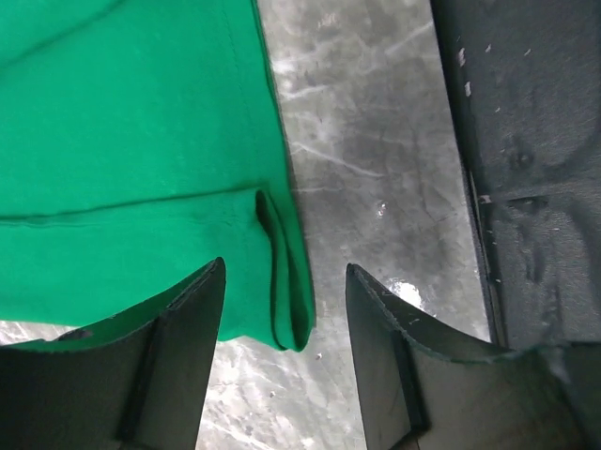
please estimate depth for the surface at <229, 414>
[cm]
About 23.1 centimeters.
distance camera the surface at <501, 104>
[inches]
Close to 5.0 inches.
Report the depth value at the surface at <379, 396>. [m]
About 0.088 meters.
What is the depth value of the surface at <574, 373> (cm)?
The surface at <574, 373> sits about 3.1 centimeters away.
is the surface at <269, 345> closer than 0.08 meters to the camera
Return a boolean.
false
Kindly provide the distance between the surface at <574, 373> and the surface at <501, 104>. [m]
About 0.120 meters.
